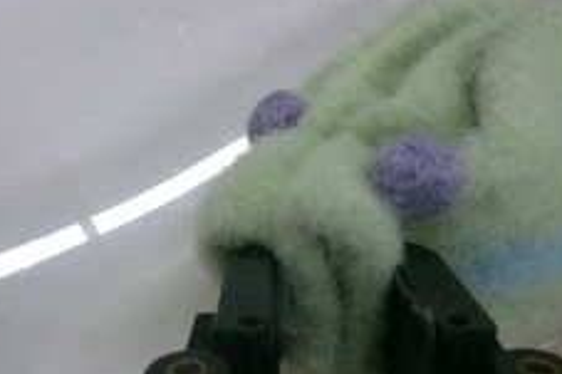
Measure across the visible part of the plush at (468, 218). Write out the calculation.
Physical size ≈ 6.9 cm
Edges: (336, 54), (546, 314)
Apparent size = √((546 − 336)² + (314 − 54)²) = 334 px
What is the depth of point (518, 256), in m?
0.093
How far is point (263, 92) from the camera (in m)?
0.172
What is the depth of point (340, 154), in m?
0.091
